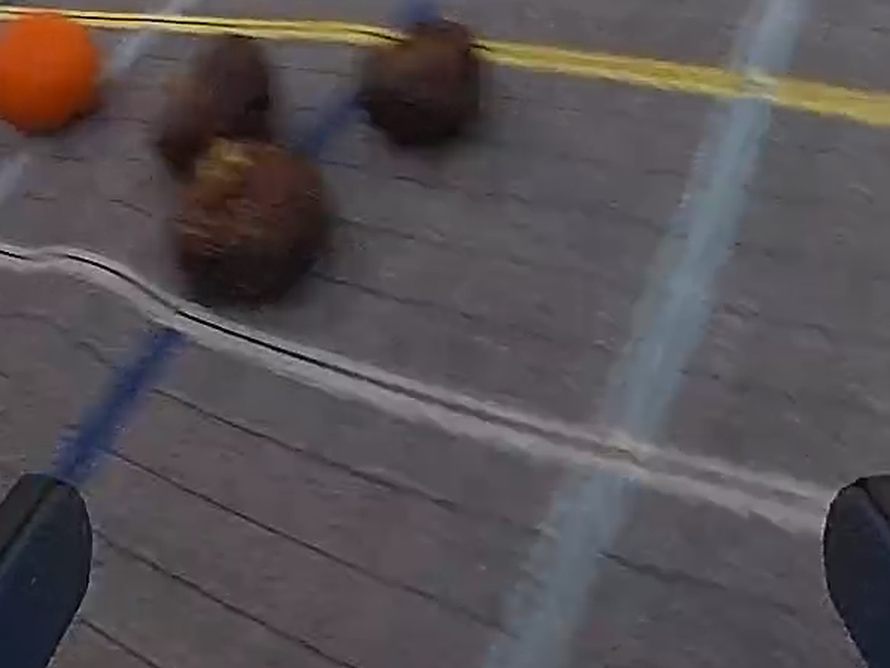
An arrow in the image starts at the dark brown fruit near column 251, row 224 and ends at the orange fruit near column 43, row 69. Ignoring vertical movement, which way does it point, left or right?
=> left
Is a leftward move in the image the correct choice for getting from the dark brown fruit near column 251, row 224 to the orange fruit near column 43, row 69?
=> yes
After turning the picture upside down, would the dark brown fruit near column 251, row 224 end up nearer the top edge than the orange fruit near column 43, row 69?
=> yes
